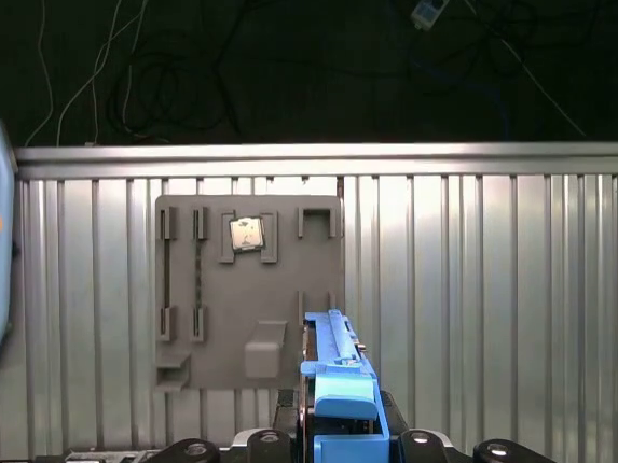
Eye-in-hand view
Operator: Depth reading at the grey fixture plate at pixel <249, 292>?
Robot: 47.5 centimeters
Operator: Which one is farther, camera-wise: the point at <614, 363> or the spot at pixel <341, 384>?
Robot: the point at <614, 363>
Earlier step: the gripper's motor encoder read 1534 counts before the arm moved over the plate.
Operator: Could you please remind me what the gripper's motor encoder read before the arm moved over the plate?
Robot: 1534 counts
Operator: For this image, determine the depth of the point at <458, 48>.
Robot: 134.5 centimeters
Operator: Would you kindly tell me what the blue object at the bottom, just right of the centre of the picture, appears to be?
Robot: Part of the gripper
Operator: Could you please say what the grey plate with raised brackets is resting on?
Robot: A ridged silver metal surface
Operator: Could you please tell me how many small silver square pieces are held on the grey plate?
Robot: One
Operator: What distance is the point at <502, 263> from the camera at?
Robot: 49.0 centimeters
